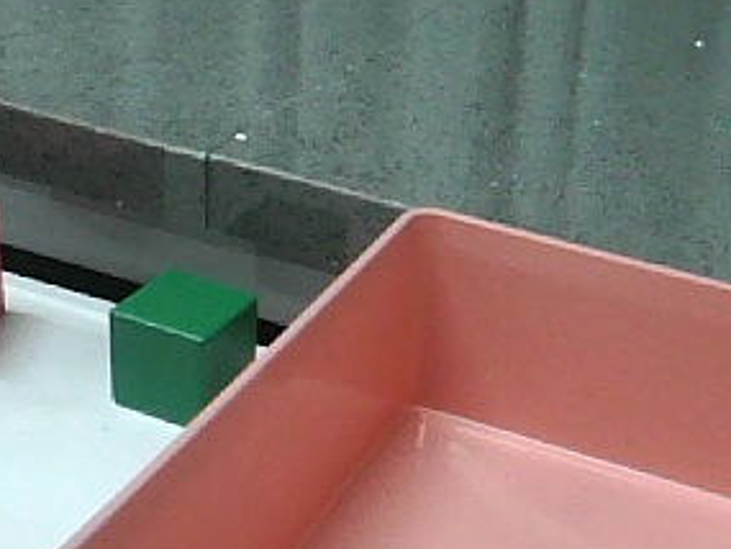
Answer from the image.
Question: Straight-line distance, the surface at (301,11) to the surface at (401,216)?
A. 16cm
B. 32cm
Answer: B. 32cm

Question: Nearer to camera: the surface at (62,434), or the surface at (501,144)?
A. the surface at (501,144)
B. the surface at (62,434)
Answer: B. the surface at (62,434)

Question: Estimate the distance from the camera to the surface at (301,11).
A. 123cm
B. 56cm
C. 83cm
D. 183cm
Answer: C. 83cm

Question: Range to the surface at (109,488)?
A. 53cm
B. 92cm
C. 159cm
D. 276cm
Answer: A. 53cm

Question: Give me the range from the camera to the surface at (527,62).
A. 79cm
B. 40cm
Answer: A. 79cm

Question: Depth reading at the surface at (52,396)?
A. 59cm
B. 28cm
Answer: A. 59cm

